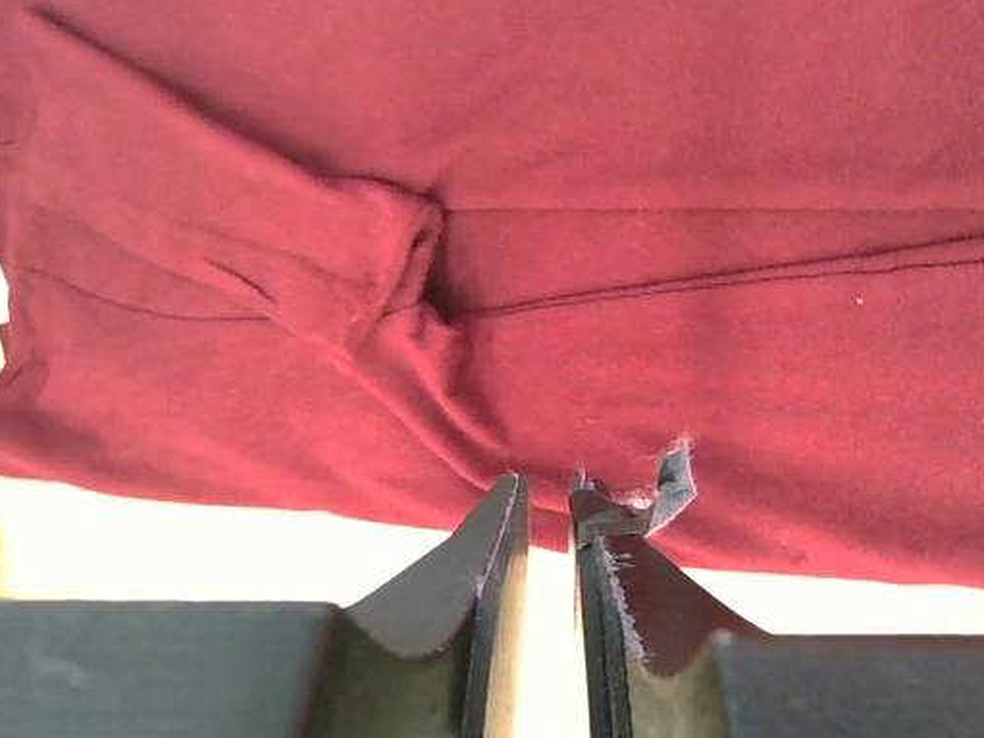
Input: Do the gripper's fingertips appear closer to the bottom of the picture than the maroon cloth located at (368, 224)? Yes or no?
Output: Yes
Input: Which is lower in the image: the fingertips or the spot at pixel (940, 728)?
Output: The spot at pixel (940, 728)
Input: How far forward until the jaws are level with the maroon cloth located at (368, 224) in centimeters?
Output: 13.3 cm
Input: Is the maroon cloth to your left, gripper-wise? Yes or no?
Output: Yes
